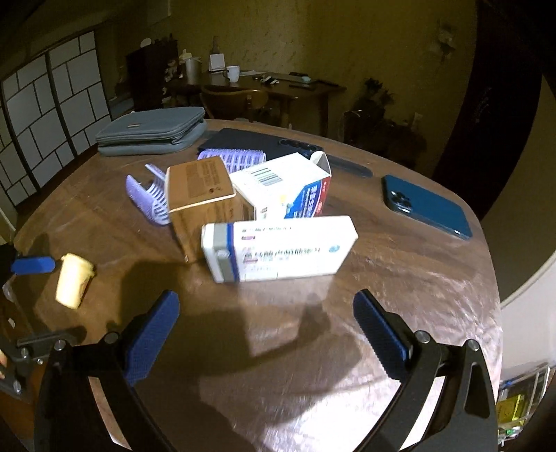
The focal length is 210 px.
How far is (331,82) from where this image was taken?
1.27 m

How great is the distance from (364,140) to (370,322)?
1507mm

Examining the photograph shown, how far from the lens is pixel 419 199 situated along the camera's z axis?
0.712ft

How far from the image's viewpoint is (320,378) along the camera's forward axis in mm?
110

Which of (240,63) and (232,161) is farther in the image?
(240,63)

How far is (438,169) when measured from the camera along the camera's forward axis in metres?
1.15

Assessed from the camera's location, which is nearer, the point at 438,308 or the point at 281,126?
the point at 438,308

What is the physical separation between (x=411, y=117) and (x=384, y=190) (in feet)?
4.67

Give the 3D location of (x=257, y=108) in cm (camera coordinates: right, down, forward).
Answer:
(-5.0, -61.7, 91.9)

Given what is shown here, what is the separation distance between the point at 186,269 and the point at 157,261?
2.9 centimetres

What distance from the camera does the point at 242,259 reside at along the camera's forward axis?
128 millimetres

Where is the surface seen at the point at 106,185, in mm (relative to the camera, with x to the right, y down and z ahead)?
(-223, -68, 231)

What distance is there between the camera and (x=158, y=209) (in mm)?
164

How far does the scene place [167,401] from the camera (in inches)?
3.69

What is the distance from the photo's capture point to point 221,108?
96.5 centimetres

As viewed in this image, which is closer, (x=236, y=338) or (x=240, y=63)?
(x=236, y=338)

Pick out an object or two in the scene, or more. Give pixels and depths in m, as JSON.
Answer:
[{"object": "white medicine box", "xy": [281, 252], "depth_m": 0.126}]

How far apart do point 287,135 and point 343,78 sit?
4.717 feet
